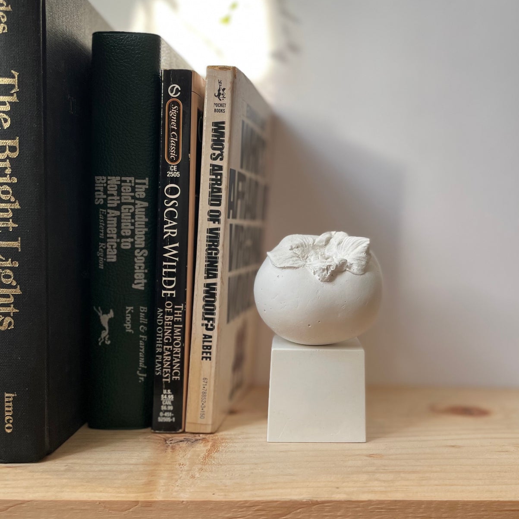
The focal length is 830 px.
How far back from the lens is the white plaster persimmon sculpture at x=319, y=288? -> Approximately 15 in
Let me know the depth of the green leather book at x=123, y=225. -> Approximately 16 in
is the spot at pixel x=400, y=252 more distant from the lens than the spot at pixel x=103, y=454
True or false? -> True
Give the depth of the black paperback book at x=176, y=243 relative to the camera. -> Approximately 16 in
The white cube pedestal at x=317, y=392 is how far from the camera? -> Approximately 16 in
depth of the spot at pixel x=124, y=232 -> Approximately 16 in
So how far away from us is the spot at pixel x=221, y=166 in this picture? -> Approximately 16 in
